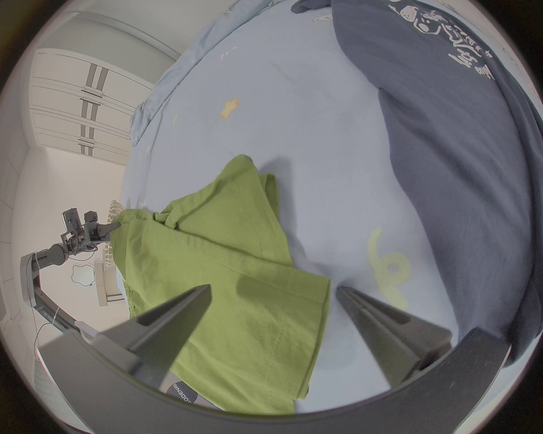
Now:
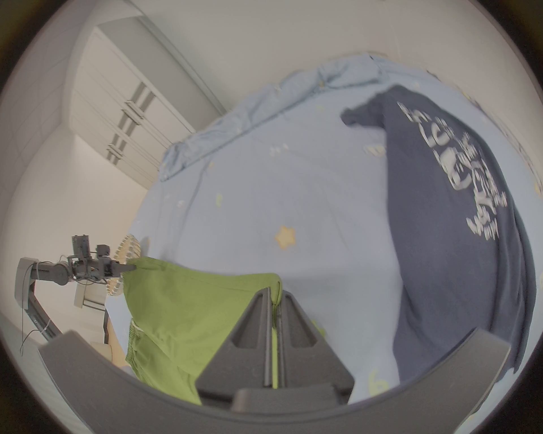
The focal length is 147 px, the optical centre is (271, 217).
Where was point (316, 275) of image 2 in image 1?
[262, 123]
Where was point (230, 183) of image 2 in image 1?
[184, 101]
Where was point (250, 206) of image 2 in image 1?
[199, 105]
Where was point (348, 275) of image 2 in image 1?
[303, 107]
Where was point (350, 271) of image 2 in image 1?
[305, 102]
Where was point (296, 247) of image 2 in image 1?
[240, 110]
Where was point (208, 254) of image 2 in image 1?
[166, 170]
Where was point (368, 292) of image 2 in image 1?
[335, 116]
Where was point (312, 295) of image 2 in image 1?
[259, 146]
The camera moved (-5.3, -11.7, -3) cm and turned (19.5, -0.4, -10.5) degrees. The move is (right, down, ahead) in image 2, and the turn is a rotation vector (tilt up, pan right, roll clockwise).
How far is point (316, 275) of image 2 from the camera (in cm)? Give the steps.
In image 1: (262, 123)
Lens distortion: too large to triangulate
Depth by eye: about 17.8 cm
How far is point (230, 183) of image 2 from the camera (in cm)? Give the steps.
In image 1: (184, 101)
Lens distortion: too large to triangulate
Depth by eye: about 37.8 cm
